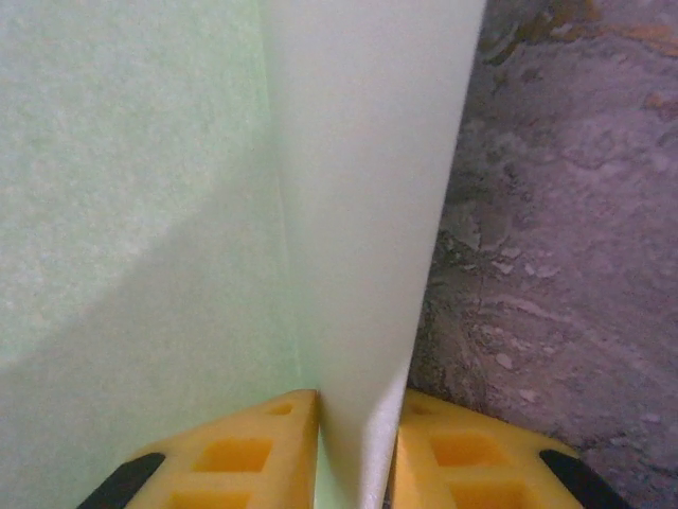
1. Depth of pixel 288,461 from the viewer?
0.062 m.
2. What's the spatial distance between pixel 553,301 and pixel 484,266?
0.013 m.
3. Is the gap between the camera and pixel 553,301 smaller than 0.04 m? Write 1 for yes and 0 for no.
0
4. pixel 380,374 further than 0.03 m from cam
Write 1 for yes and 0 for no.
1
5. What distance separates pixel 433,191 from the camera?
0.065 m.
6. What's the camera depth reading for pixel 484,266?
0.074 m.
7. depth from camera for pixel 293,162
0.083 m.
